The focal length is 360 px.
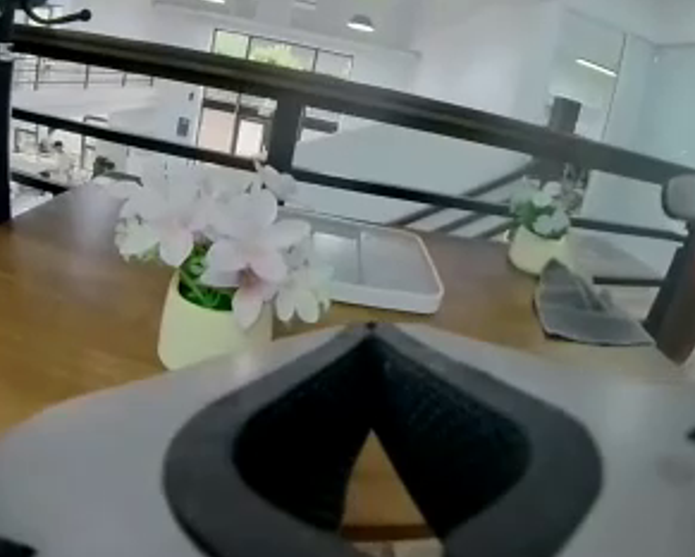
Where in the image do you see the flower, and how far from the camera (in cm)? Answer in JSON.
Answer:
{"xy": [213, 268], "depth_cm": 22.7}

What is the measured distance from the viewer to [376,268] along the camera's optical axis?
56.0 cm

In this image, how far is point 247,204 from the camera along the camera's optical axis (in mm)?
242

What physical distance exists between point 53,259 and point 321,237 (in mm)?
395

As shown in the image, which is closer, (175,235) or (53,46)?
(175,235)

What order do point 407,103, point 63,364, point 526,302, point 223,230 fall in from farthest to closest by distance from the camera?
point 407,103 > point 526,302 > point 63,364 > point 223,230

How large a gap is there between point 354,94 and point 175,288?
1.906 ft

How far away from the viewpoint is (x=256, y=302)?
255 millimetres

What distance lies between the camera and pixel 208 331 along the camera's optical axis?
300 millimetres

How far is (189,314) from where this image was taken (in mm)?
298

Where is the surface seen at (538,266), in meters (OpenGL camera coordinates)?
(0.370, 0.006, -0.670)

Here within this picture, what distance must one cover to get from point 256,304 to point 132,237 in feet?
0.328

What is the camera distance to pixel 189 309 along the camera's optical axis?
0.297 metres

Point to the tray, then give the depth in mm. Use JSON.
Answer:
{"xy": [371, 264], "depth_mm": 568}

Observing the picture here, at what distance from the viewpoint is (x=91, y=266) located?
0.421 metres

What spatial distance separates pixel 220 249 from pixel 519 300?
0.522m

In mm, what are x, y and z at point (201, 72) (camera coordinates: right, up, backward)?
(-324, 421, -653)

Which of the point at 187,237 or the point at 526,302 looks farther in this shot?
the point at 526,302

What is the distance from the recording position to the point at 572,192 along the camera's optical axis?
24.49 inches
